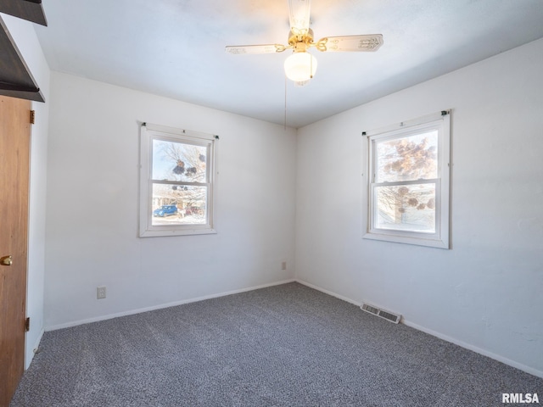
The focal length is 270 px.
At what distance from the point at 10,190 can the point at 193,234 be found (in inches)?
77.2

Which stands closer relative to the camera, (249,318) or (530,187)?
(530,187)

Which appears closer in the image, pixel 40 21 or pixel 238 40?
pixel 40 21

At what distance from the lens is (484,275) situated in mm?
2355

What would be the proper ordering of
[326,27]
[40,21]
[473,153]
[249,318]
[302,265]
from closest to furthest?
[40,21], [326,27], [473,153], [249,318], [302,265]

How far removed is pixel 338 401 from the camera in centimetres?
176

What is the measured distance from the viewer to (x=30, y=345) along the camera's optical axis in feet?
7.03

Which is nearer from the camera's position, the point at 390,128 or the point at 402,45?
the point at 402,45

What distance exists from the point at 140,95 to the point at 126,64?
60 centimetres

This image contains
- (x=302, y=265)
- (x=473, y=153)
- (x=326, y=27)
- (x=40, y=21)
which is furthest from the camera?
(x=302, y=265)

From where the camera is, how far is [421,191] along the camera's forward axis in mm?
2889

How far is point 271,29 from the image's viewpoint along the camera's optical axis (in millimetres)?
2016

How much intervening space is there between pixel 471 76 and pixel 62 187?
409 cm

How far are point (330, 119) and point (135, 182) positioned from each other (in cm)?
276

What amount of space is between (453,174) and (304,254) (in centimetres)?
241

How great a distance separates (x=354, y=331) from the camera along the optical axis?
274 centimetres

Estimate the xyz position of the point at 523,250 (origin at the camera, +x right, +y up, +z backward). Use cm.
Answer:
(203, -38, -215)

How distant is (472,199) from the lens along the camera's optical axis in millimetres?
2449

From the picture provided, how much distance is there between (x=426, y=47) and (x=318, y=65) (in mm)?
896

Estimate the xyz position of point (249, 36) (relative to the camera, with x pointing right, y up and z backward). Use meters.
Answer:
(-0.18, 1.33, -2.13)

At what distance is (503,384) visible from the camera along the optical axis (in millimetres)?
1938

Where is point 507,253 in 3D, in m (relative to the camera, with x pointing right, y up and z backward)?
(1.97, -0.42, -2.23)

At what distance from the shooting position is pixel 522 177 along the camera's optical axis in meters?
2.16
